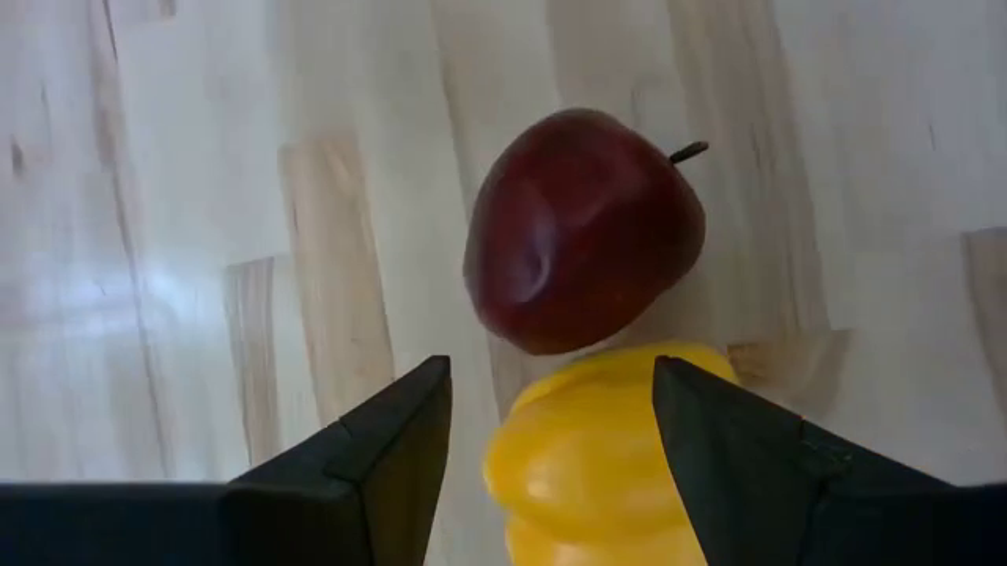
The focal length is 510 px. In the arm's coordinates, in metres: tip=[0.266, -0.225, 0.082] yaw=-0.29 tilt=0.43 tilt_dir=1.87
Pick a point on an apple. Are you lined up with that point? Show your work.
Apple: pixel (589, 219)
Where the gripper would land: (580, 350)
Gap right in the image ≈ 0.005 m
Gap up in the image ≈ 0.037 m
Image right, in the arm's axes = (cos(yaw), sin(yaw)) = (cos(-0.29), sin(-0.29)) = (0.958, -0.286)
Image up, in the arm's axes = (-sin(yaw), cos(yaw)) = (0.286, 0.958)
Move = gap right × image right + gap up × image up = 0.005 × (0.958, -0.286) + 0.037 × (0.286, 0.958) = (0.015, 0.034) m
Target = tip + move = (0.266, -0.225) + (0.015, 0.034) = (0.281, -0.191) m
Distance to move = √(0.015² + 0.034²) = 0.037 m
Lined up (within 0.02 m)? 0.037 ≥ 0.02, so no
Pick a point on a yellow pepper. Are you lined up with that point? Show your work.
Yellow pepper: pixel (575, 466)
Where the gripper would land: (580, 350)
Gap right in the image ≈ 0.001 m
Gap up in the image ≈ -0.028 m
Image right, in the arm's axes = (cos(yaw), sin(yaw)) = (cos(-0.29), sin(-0.29)) = (0.958, -0.286)
Image up, in the arm's axes = (-sin(yaw), cos(yaw)) = (0.286, 0.958)
Move = gap right × image right + gap up × image up = 0.001 × (0.958, -0.286) + (-0.028) × (0.286, 0.958) = (-0.007, -0.027) m
Target = tip + move = (0.266, -0.225) + (-0.007, -0.027) = (0.259, -0.252) m
Distance to move = √((-0.007)² + (-0.027)²) = 0.028 m
Lined up (within 0.02 m)? 0.028 ≥ 0.02, so no
